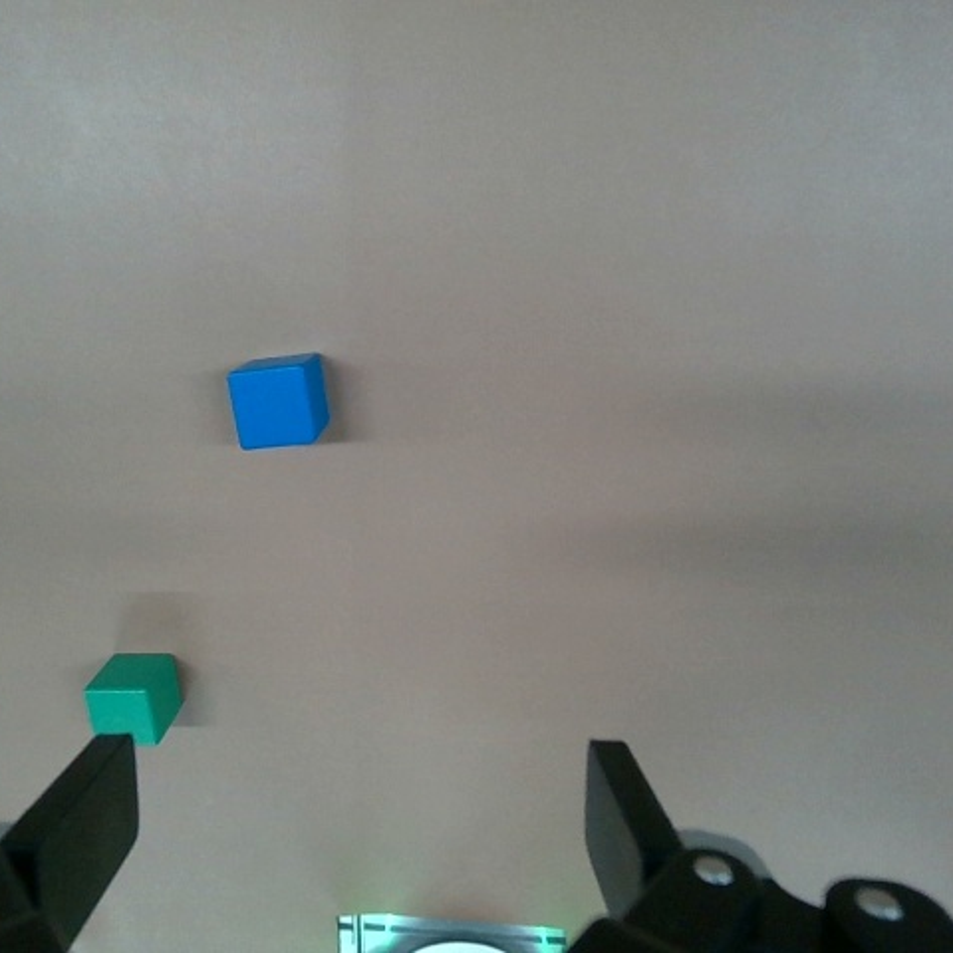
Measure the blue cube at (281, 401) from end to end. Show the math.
Physical size ≈ 6.2 cm
Opposite edges: (231, 407), (327, 397)
Size in the image = √((327 - 231)² + (407 - 397)²) = 97 px
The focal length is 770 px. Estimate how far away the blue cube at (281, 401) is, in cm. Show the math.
Depth = focal length × physical size / size in the image = 770 × 6.2 / 97 = 49.2 cm
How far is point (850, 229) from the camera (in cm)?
46.1
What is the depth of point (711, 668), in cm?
55.8
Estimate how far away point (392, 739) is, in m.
0.60
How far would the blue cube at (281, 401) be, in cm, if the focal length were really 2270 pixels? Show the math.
Depth = focal length × physical size / size in the image = 2270 × 6.2 / 97 = 145.1 cm
